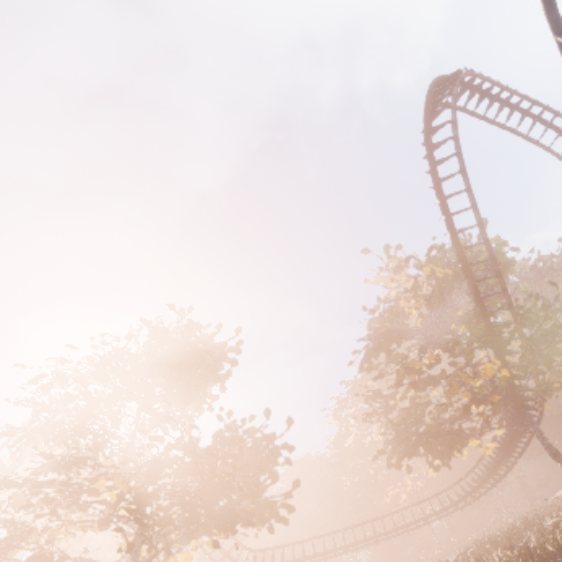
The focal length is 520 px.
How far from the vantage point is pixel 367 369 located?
31.9 m

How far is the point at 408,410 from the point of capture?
32.7 m

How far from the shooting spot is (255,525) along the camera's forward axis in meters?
21.8

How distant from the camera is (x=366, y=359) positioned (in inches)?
1322

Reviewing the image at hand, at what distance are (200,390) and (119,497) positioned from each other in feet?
17.8

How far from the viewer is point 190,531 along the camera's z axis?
62.5ft

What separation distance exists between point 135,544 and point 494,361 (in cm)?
1923

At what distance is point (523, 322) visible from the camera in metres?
27.5

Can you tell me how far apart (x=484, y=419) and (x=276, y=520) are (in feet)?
42.8

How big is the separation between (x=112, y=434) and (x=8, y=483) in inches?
188

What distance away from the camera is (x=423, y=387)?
1180 inches

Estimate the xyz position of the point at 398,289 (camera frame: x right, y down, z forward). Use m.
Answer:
(8.61, 0.80, 36.64)

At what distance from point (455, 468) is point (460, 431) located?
158 ft

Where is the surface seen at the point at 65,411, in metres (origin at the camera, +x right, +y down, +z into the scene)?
(-8.41, 5.38, 21.94)

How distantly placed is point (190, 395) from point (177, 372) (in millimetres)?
1107

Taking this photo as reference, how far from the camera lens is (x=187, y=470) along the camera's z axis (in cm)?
1805

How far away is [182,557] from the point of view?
934 inches

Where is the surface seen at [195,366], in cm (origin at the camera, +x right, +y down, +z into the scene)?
(-369, 400, 2409)
